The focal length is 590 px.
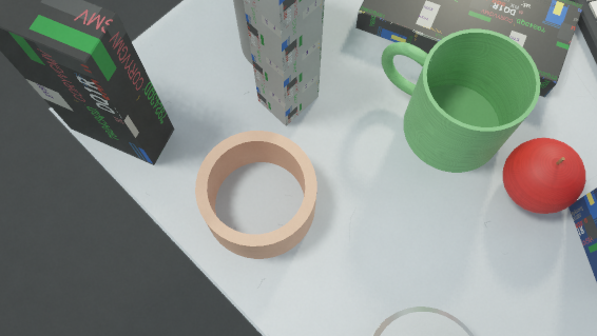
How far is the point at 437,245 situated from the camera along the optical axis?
1.591ft

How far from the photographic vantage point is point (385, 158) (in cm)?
51.1

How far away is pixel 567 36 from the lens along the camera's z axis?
0.52 metres

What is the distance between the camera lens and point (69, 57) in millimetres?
347

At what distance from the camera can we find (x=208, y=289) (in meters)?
1.18

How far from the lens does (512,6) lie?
53.1 centimetres

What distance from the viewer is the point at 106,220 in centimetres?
122.5

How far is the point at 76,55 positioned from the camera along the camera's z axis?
1.131ft

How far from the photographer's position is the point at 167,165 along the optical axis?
1.671ft
